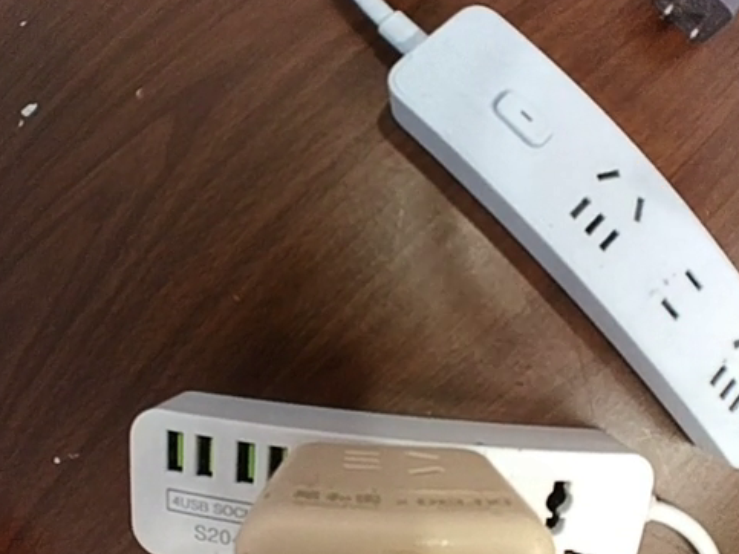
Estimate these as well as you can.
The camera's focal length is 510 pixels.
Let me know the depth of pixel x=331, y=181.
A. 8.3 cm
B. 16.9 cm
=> B
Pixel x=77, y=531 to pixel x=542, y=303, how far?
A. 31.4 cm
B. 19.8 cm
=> B
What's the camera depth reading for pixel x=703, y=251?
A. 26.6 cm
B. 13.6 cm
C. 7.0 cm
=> B
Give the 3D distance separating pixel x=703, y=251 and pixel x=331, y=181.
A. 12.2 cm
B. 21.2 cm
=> A
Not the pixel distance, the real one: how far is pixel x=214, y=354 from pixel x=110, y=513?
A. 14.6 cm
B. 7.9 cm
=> B
